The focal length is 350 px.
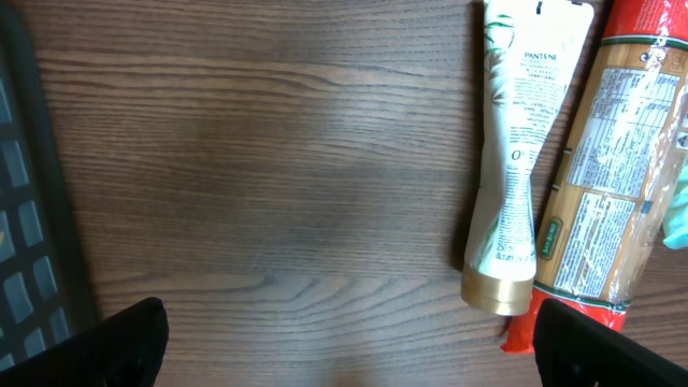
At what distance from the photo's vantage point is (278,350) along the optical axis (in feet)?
0.98

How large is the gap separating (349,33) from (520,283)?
0.20 m

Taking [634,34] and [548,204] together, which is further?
[548,204]

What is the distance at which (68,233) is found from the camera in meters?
0.26

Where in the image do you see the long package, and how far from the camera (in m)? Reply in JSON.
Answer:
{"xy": [613, 184], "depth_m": 0.239}

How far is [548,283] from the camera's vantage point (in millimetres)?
264

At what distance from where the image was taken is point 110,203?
0.26 m

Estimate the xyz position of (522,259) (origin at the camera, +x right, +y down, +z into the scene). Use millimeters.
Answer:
(117, 43, 229)

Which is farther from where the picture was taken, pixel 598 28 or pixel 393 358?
pixel 393 358

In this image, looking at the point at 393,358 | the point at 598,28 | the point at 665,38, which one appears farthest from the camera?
the point at 393,358

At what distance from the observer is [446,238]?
10.99 inches

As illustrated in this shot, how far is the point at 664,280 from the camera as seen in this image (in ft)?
0.98

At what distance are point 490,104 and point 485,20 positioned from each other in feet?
0.18

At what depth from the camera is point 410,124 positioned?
257 mm

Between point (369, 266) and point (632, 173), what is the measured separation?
197 millimetres

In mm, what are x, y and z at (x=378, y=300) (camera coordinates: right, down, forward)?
(28, 88, 290)

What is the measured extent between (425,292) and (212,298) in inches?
6.88

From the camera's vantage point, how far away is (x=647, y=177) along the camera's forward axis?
0.776ft

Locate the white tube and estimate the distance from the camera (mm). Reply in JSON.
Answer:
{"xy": [520, 161], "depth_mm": 217}
